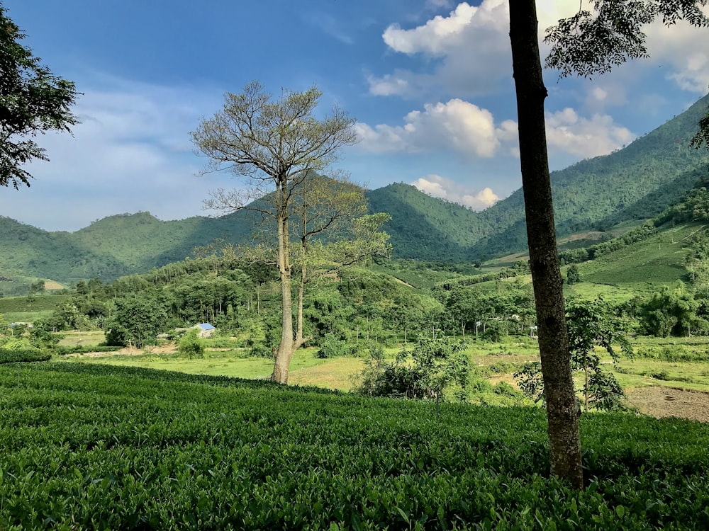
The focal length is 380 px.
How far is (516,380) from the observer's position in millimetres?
34781

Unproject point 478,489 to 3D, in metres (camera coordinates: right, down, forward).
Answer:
(0.81, 1.47, 2.45)

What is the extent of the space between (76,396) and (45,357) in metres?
24.8

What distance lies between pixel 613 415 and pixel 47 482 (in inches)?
299

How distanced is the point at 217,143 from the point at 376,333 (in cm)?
6046

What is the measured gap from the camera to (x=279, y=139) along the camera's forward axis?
13.6 m

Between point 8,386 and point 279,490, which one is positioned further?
point 8,386

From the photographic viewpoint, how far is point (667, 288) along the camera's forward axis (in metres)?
60.4

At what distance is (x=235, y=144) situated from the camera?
13664 mm

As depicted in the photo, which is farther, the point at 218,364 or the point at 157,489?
the point at 218,364

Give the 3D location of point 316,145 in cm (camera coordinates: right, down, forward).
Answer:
(-141, -447, 1396)

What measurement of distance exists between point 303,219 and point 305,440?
1195 cm

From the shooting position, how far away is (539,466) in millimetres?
2973

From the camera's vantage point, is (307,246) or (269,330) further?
(269,330)

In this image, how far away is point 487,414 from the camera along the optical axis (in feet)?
20.6

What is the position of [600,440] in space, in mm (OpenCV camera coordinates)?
(2577, 1836, 3930)

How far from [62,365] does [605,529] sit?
16027 mm

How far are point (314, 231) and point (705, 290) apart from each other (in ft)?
244

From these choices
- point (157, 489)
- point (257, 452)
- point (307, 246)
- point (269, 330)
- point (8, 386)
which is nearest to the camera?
point (157, 489)

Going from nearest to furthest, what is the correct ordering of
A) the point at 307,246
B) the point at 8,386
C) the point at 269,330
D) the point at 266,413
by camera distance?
1. the point at 266,413
2. the point at 8,386
3. the point at 307,246
4. the point at 269,330

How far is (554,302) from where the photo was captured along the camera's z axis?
2520 mm

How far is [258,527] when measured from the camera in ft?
6.77

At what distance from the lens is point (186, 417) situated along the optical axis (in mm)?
4703
